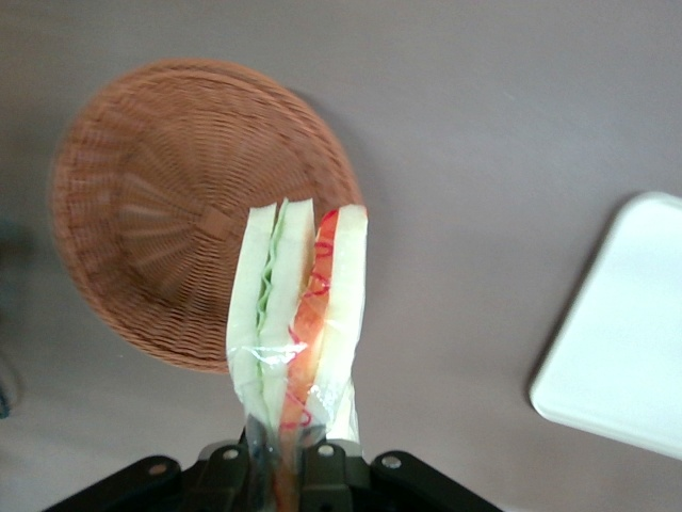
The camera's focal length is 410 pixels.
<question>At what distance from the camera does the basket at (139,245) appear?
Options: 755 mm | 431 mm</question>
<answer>431 mm</answer>
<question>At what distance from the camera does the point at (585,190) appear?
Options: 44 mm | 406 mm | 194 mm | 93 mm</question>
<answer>406 mm</answer>
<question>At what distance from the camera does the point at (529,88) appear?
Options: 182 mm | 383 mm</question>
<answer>383 mm</answer>
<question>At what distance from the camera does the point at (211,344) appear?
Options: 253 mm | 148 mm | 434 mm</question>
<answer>434 mm</answer>
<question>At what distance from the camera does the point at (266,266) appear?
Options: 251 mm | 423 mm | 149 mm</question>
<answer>149 mm</answer>
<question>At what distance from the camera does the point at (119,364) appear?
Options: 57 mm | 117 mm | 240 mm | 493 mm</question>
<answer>493 mm</answer>
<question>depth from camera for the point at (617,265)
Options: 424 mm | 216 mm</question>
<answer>424 mm</answer>
